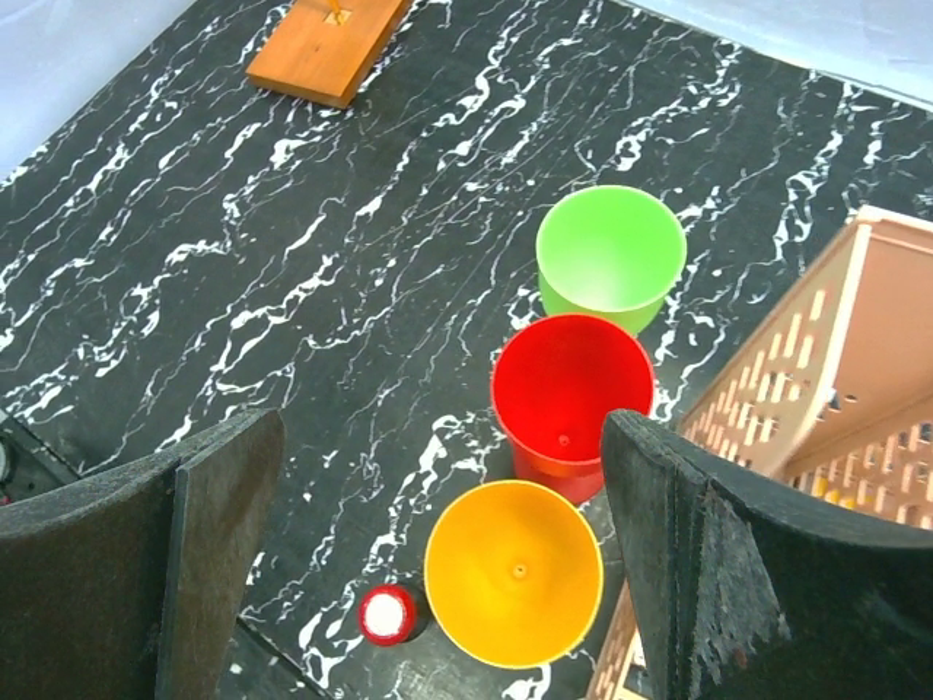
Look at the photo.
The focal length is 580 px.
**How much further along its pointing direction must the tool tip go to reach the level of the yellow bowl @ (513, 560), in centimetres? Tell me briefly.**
It's 5.0 centimetres.

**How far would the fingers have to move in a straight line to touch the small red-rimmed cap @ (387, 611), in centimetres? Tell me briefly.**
approx 24.4 centimetres

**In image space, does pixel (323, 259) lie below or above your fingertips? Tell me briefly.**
Pixel (323, 259) appears above the fingertips in the picture.

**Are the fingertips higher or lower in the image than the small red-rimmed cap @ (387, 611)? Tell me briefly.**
In the image, the fingertips appear higher than the small red-rimmed cap @ (387, 611).

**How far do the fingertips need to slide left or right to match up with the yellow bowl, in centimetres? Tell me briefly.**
For the yellow bowl: 3.9 centimetres right.

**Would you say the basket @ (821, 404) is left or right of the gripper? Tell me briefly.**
I'm going with right.

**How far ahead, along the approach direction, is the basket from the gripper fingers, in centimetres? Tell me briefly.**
Around 1.5 centimetres to go.

